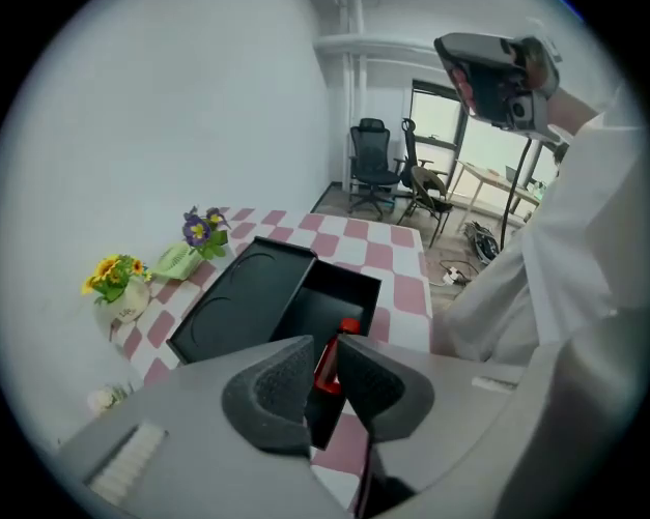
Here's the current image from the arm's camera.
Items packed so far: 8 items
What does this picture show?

A gripper's dark jaws are around a red item at an open black box on a checked tablecloth, with potted flowers to the left and office chairs and a person in pale clothing beyond.

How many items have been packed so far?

So far, 8 items have been packed.

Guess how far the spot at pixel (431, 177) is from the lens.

1.433 m

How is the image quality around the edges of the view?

The corners are dark and the view is curved, as if taken through a fisheye lens.

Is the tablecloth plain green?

No, the tablecloth has a pink and white checked pattern.

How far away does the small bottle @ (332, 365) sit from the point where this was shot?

0.168 m

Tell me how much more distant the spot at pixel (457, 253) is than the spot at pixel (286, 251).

1.135 m

